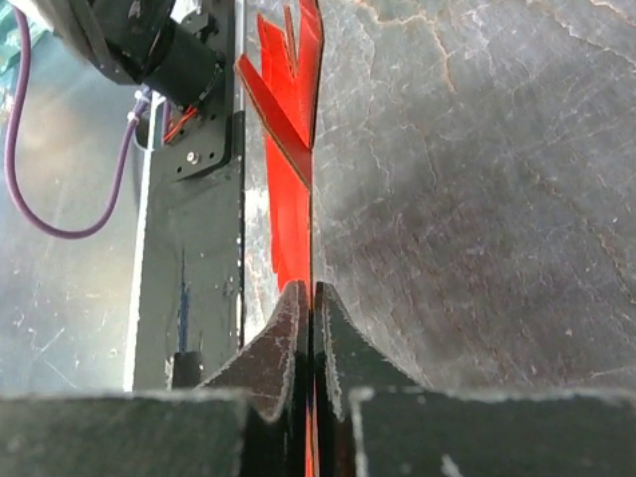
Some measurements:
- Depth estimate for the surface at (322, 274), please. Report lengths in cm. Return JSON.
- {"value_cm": 36.2}
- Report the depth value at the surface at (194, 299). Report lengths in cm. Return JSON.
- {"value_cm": 42.3}
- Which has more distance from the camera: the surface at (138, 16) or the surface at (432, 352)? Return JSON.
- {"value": "surface at (138, 16)"}
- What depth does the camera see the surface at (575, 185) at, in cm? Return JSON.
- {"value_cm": 28.4}
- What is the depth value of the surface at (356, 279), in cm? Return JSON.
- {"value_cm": 34.5}
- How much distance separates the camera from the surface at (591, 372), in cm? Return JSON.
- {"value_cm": 25.4}
